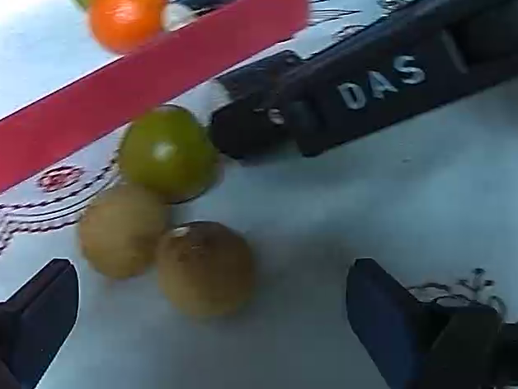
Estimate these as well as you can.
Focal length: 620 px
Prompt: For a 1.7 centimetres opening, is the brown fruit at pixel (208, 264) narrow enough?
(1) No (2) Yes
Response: (1)

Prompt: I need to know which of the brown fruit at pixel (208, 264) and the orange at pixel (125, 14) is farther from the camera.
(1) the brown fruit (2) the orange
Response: (2)

